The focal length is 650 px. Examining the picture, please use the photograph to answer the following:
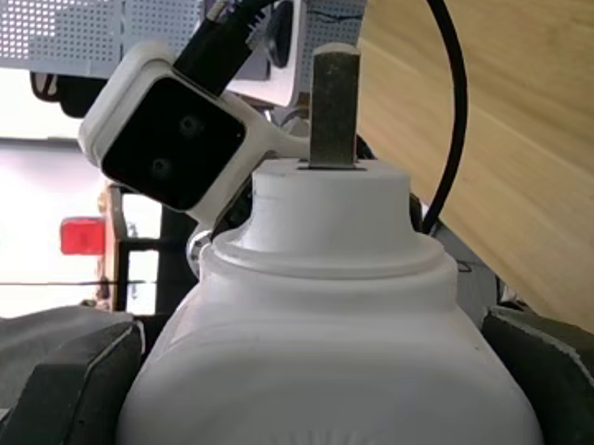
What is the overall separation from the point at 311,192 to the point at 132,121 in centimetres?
15.3

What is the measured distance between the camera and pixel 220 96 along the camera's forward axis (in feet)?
0.782

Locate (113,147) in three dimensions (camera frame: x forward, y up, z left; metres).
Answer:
(0.226, 0.026, 0.065)

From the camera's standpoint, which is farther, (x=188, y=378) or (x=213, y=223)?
(x=213, y=223)

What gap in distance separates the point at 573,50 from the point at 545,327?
419mm

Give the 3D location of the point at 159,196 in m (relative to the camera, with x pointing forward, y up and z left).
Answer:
(0.237, 0.009, 0.051)

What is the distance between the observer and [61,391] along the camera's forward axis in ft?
0.237

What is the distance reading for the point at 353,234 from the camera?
0.087m

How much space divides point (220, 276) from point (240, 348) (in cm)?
1.5

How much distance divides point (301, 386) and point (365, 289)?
1.5cm

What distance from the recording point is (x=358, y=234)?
87mm

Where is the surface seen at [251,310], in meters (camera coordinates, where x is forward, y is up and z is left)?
(0.083, -0.012, 0.006)

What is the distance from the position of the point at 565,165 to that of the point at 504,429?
0.410 m

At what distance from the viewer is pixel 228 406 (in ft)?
0.252

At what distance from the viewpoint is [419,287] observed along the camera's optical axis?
85 millimetres

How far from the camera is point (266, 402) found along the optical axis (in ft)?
0.252

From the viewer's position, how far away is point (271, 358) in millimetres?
76

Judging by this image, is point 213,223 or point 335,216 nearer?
point 335,216

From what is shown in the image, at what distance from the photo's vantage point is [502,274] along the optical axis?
0.499 meters
